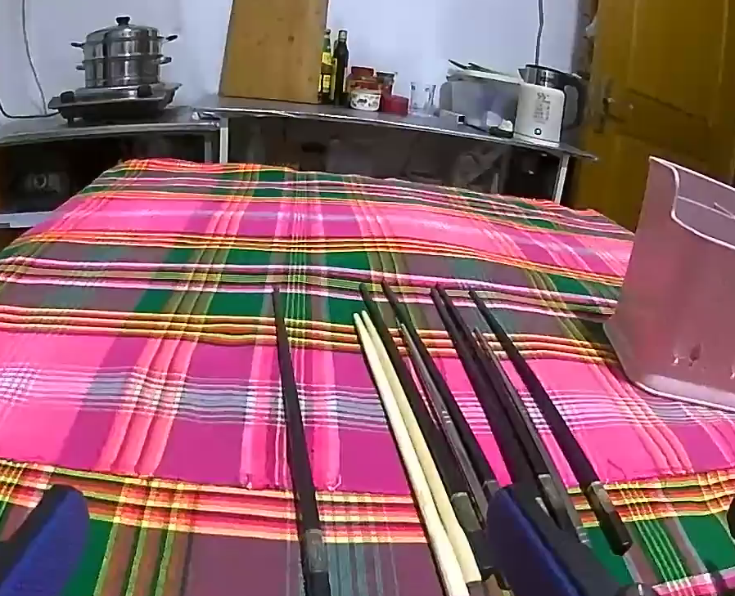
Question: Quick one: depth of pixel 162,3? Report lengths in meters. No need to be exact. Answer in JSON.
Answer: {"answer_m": 1.38}

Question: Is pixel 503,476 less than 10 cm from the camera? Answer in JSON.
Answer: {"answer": false}

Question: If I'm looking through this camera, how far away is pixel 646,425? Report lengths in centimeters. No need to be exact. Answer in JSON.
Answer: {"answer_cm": 26}

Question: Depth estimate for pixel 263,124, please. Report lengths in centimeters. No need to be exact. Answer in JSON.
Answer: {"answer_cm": 150}

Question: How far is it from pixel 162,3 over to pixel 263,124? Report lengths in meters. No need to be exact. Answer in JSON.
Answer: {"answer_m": 0.58}

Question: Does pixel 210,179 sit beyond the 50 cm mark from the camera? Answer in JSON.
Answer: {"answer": true}

